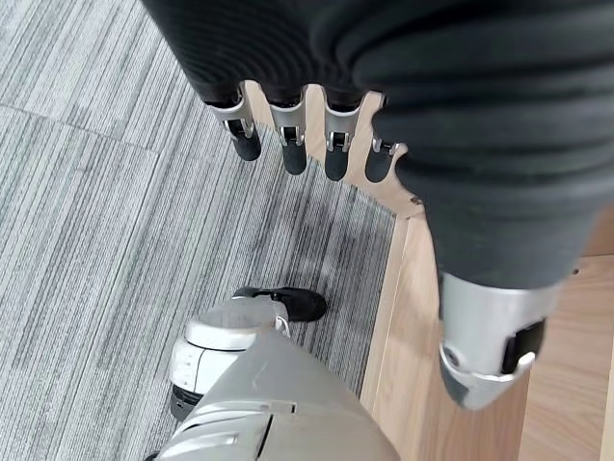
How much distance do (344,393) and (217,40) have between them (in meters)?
0.165

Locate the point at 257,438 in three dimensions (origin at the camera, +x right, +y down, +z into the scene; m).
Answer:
(-0.018, 0.078, 0.110)

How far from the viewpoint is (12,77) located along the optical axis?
57.5 centimetres

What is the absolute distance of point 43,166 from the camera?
561 millimetres

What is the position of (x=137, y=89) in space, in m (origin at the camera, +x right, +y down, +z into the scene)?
(-0.332, -0.276, 0.619)

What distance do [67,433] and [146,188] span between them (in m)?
0.441

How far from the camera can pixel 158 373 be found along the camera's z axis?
54.0cm

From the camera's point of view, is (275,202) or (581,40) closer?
(581,40)

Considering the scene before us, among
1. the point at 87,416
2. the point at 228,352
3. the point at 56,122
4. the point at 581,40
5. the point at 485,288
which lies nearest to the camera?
the point at 581,40

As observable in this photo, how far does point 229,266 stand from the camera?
0.598 m

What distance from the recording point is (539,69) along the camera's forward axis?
43 mm

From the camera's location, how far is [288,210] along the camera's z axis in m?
0.639

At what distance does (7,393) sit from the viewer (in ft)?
1.594

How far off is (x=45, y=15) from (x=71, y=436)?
0.773 meters

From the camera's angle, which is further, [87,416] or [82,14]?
[82,14]

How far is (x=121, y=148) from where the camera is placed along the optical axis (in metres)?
0.595

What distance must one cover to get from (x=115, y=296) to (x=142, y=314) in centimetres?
5.7

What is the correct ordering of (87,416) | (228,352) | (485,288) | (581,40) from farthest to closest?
(87,416) → (228,352) → (485,288) → (581,40)

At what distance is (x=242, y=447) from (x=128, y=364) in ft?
1.781

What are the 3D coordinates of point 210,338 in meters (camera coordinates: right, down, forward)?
(-0.086, 0.097, 0.267)

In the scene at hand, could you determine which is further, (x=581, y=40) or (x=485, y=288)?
(x=485, y=288)

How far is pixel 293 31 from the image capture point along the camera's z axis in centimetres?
6.4

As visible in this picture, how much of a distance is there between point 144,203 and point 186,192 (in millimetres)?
79
